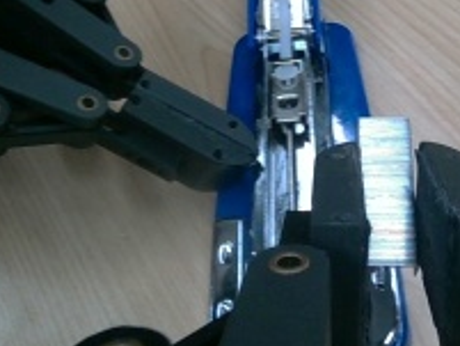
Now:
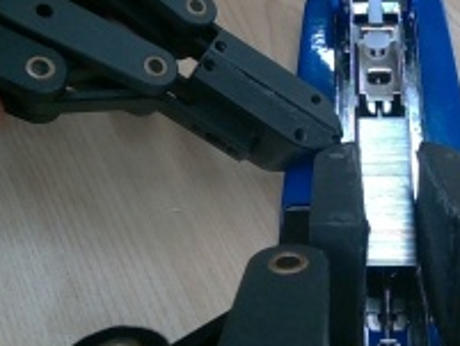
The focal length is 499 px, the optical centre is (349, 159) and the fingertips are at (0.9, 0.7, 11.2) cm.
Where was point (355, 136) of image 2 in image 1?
[267, 153]
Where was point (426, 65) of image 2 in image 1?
[336, 91]
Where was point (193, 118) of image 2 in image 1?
[125, 146]
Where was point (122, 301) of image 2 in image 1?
[74, 320]
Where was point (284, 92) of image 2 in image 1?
[204, 119]
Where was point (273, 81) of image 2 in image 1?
[194, 110]
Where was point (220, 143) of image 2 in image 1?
[152, 167]
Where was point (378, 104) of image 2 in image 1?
[289, 125]
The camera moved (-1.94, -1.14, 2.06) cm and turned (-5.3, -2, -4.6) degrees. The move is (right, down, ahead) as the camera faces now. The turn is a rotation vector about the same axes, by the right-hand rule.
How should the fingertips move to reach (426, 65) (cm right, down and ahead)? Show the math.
In image 1: (336, 91)
Lens distortion: small
Without the rotation = (336, 91) rotated by (5.3, 2, 4.6) degrees = (361, 43)
Disparity in x = 361 - 426 = -65 px
Pixels from centre = 361 - 349 = 12 px
Depth = (focal length * move right - pixels from centre * move ahead) / disparity = (499 * (-1.94) - 12 * 2.06) / (-65) = (-968.06 - 24.72) / (-65) = -992.78 / (-65) = 15.3 cm
Right of the camera = (x - centre x) * depth / focal length = (426 - 349) * 15.3 / 499 = 2.4 cm
Down from the camera = (y - centre y) * depth / focal length = (65 - 159) * 15.3 / 499 = -2.9 cm
Offset = (right, down, depth) - fingertips = (2.4, -2.9, 15.3) - (0.9, 0.7, 11.2) = (1.5, -3.6, 4.1) cm
Between the fingers? no
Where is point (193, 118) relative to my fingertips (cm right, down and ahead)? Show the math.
In image 1: (125, 146)
Lens distortion: small
Without the rotation = (125, 146) rotated by (5.3, 2, 4.6) degrees = (147, 83)
Disparity in x = 147 - 193 = -46 px
Pixels from centre = 147 - 349 = -202 px
Depth = (focal length * move right - pixels from centre * move ahead) / disparity = (499 * (-1.94) - (-202) * 2.06) / (-46) = (-968.06 - (-416.12)) / (-46) = -551.94 / (-46) = 12.0 cm
Right of the camera = (x - centre x) * depth / focal length = (193 - 349) * 12.0 / 499 = -3.8 cm
Down from the camera = (y - centre y) * depth / focal length = (118 - 159) * 12.0 / 499 = -1.0 cm
Offset = (right, down, depth) - fingertips = (-3.8, -1.0, 12.0) - (0.9, 0.7, 11.2) = (-4.7, -1.7, 0.8) cm
Between the fingers? maybe
